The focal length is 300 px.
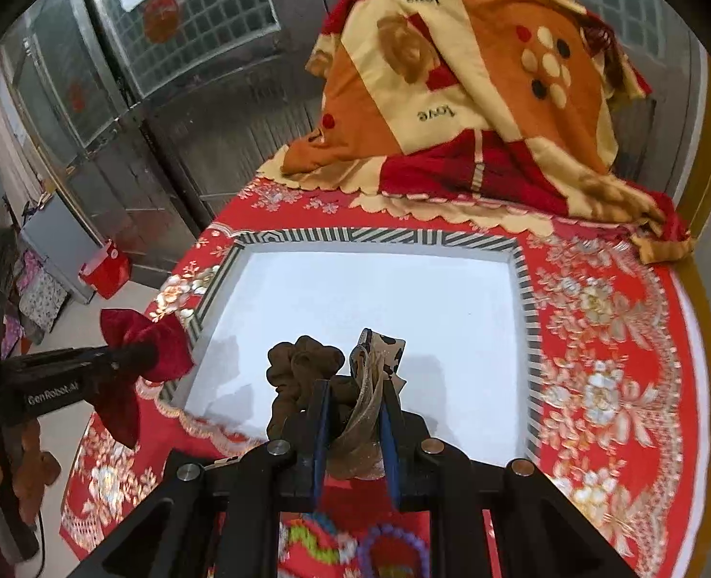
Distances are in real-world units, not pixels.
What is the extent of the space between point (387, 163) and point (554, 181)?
24.6cm

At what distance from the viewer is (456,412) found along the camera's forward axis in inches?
8.40

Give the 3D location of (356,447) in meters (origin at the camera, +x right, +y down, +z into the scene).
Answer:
(0.001, 0.062, 0.105)

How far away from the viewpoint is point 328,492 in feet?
0.620

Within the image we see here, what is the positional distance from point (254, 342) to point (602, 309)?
379 millimetres

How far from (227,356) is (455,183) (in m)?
0.358

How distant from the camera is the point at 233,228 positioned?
43.5 cm

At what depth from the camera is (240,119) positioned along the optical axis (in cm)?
71.5

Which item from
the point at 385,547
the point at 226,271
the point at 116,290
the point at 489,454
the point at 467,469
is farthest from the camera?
the point at 116,290

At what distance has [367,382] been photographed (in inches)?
4.88

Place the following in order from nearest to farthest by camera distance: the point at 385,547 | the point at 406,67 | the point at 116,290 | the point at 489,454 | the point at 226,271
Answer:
the point at 385,547 → the point at 489,454 → the point at 226,271 → the point at 406,67 → the point at 116,290

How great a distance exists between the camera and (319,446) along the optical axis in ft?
0.254

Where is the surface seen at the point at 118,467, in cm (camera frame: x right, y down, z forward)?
(-27.9, 20.2, 21.5)

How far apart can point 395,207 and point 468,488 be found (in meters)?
0.366

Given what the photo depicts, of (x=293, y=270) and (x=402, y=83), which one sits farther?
(x=402, y=83)

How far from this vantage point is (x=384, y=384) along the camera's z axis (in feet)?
0.381

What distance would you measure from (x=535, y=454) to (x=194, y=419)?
0.996 feet

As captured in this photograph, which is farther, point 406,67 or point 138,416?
point 406,67

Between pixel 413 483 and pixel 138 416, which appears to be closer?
pixel 413 483

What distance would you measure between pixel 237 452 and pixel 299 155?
1.550 ft

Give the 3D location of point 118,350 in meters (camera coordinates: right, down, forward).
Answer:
(-0.155, 0.036, 0.145)

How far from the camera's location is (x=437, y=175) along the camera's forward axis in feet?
1.251

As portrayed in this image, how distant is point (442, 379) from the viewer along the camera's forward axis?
0.233m
